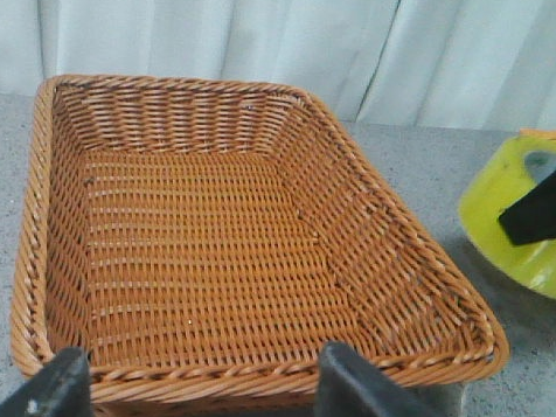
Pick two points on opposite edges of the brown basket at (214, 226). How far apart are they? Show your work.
Real size ≈ 24.2 cm
Opposite edges: (19, 248), (451, 259)
Apparent size = √((451 − 19)² + (259 − 248)²) = 432 px
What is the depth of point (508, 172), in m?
0.371
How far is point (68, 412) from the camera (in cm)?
9.4
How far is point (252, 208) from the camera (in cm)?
45.7
